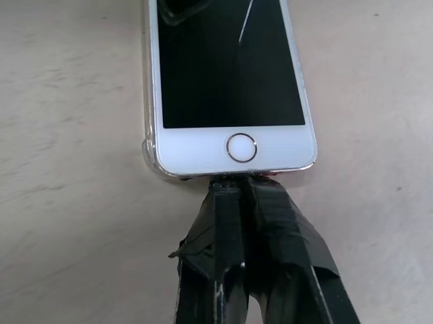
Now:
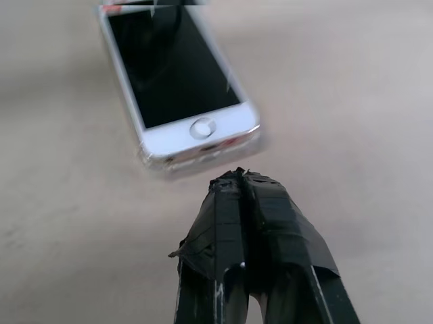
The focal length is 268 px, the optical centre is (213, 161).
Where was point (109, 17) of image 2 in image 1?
out of view
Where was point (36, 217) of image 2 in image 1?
[11, 211]
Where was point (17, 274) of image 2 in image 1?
out of view
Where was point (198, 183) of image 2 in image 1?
hidden
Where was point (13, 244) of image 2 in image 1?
out of view
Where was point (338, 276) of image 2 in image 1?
on the gripper
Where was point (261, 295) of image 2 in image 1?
on the gripper
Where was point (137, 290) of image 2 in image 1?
out of view
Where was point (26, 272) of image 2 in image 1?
out of view
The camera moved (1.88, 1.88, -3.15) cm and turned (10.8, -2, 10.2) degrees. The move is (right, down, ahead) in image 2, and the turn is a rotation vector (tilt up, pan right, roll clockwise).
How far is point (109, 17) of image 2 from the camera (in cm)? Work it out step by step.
Match in image 1: out of view, so can't triangulate
Estimated depth ~ 15.7 cm
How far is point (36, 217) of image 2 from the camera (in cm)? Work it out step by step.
Match in image 1: (11, 211)
Lens distortion: small
With the camera's turn undone = (11, 211) rotated by (-10.8, 2, -10.2) degrees = (29, 300)
Shift in y = 300 - 217 = 83 px
Pixels from centre = 300 - 161 = 139 px
Depth = (focal length * move down - pixels from centre * move ahead) / shift = (268 * 1.88 - 139 * (-3.15)) / 83 = (503.84 - (-437.85)) / 83 = 941.69 / 83 = 11.3 cm
